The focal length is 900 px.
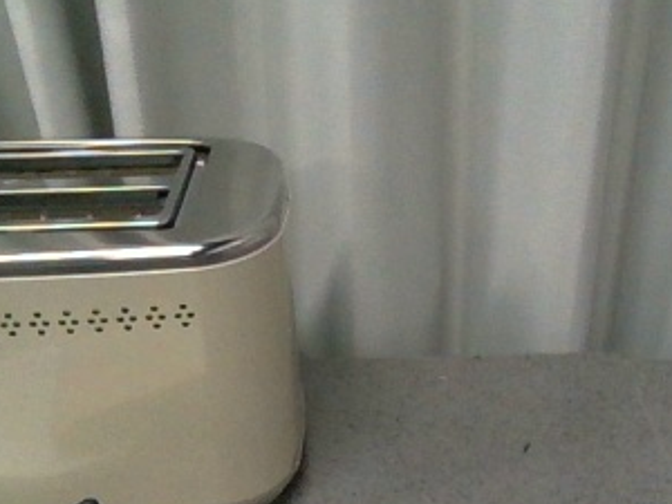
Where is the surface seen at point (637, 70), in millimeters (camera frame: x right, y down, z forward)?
(199, -120, 590)

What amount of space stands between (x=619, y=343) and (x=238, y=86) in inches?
13.63

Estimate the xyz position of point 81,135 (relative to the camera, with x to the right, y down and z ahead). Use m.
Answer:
(-0.167, -0.076, 0.603)

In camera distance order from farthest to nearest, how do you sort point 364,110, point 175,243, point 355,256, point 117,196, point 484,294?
1. point 484,294
2. point 355,256
3. point 364,110
4. point 117,196
5. point 175,243

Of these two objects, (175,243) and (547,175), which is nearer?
(175,243)

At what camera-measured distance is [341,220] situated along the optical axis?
2.046 ft

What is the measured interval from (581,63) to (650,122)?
0.287 ft

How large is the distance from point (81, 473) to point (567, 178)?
14.00 inches

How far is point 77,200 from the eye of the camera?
46.4 cm

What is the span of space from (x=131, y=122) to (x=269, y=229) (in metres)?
0.207

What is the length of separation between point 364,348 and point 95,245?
0.295 meters

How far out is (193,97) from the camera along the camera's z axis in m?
0.624

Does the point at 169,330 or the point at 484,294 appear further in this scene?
the point at 484,294

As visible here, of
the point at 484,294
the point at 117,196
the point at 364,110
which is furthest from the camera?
the point at 484,294

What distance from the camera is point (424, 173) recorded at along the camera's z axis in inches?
24.73

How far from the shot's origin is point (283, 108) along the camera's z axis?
624 millimetres

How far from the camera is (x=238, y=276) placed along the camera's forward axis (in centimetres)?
42.2

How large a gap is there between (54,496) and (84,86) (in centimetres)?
27.5

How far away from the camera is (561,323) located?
64.4cm

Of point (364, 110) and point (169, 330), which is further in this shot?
point (364, 110)

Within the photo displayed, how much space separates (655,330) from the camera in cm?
67.2

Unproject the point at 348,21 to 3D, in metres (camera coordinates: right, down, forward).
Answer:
(0.008, -0.140, 0.556)

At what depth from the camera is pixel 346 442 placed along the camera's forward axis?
0.563 metres
